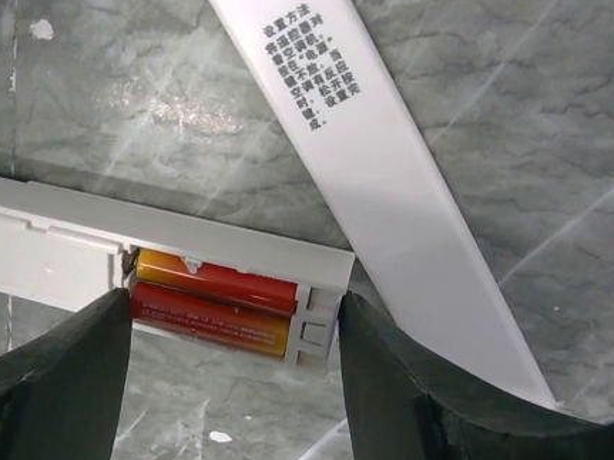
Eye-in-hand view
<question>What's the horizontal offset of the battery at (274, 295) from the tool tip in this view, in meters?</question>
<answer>I'd say 0.010 meters right.</answer>
